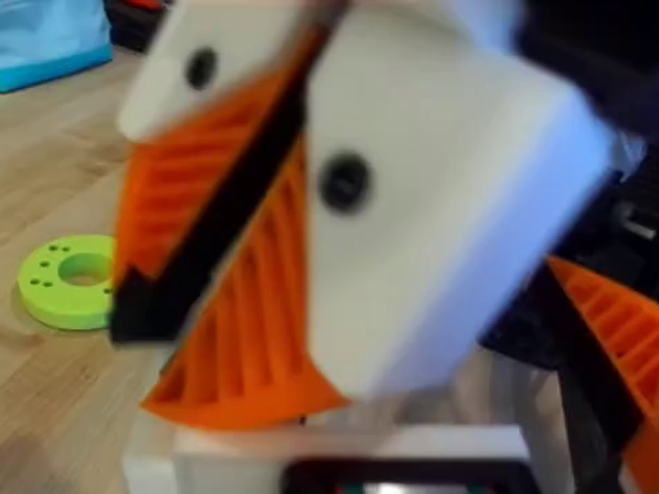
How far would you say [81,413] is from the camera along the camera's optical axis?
28.6 cm

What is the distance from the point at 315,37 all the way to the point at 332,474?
90 millimetres

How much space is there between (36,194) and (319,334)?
436 millimetres

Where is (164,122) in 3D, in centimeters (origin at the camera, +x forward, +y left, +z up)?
(13.4, 4.5, 3.4)

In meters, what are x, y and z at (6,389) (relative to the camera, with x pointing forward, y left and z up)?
(0.285, 0.193, -0.085)

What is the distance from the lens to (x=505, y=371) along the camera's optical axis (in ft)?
1.34

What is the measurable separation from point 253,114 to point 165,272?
0.05 meters

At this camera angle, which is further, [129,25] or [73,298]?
[129,25]

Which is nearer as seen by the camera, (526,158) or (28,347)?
(526,158)

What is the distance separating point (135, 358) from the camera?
32.6 cm

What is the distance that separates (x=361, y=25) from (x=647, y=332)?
3.38 inches

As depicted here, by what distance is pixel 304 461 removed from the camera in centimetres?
9.2

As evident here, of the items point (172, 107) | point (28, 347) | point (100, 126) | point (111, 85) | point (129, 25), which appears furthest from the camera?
point (129, 25)

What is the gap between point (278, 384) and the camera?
10.5 cm

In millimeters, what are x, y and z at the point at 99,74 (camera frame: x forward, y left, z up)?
(678, 320, 240)

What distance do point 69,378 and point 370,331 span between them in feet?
0.92

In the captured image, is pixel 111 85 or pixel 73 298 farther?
pixel 111 85

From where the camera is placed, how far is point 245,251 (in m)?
0.11

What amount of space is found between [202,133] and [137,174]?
0.091 ft

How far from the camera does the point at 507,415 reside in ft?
1.22

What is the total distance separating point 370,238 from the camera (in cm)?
8.9

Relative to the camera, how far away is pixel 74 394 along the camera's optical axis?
29.4 centimetres

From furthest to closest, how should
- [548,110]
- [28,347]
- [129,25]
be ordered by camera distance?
[129,25] → [28,347] → [548,110]
